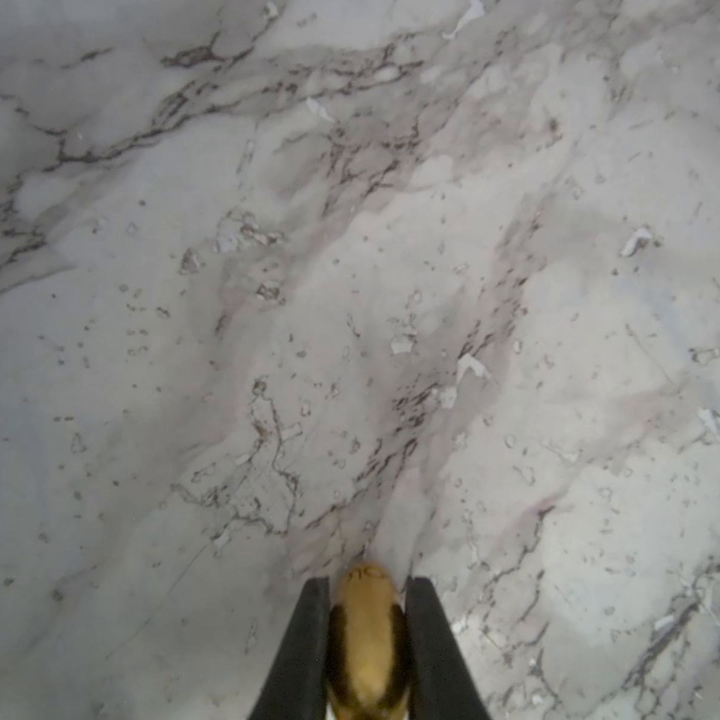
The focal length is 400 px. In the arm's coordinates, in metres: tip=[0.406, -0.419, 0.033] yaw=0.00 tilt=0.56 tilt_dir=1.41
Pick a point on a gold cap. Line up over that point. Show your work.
Gold cap: at (367, 630)
Where the gripper would land: (359, 595)
Gap right in the image ≈ 0.000 m
Gap up in the image ≈ 0.002 m
Image right, in the arm's axes = (cos(yaw), sin(yaw)) = (cos(0.00), sin(0.00)) = (1.000, 0.000)
Image up, in the arm's axes = (-sin(yaw), cos(yaw)) = (0.000, 1.000)
Move = gap right * image right + gap up * image up = 0.000 * (1.000, 0.000) + 0.002 * (0.000, 1.000) = (0.000, 0.002) m
Goal = tip + move = (0.406, -0.419) + (0.000, 0.002) = (0.406, -0.417) m
Length of the move = sqrt(0.000^2 + 0.002^2) = 0.002 m
Already lined up (within 0.02 m)? 0.002 < 0.02, so yes
